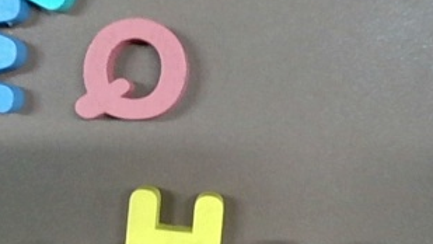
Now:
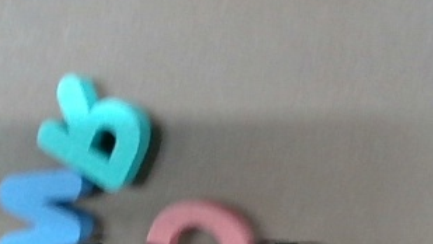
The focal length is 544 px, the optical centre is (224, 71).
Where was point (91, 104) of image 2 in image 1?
out of view
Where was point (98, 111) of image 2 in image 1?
out of view
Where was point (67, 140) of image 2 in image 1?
out of view
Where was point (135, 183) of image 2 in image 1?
[73, 8]
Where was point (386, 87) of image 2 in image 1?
out of view
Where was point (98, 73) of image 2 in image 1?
out of view
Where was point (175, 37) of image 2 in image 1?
out of view
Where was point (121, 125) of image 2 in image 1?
out of view
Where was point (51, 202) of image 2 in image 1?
out of view
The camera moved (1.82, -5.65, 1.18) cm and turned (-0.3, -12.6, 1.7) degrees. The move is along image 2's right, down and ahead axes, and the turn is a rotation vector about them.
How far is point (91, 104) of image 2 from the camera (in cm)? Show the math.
Same point in image 1: out of view, so can't triangulate
Estimated depth ≈ 17.4 cm
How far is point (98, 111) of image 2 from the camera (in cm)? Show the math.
Same point in image 1: out of view, so can't triangulate
Estimated depth ≈ 17.1 cm
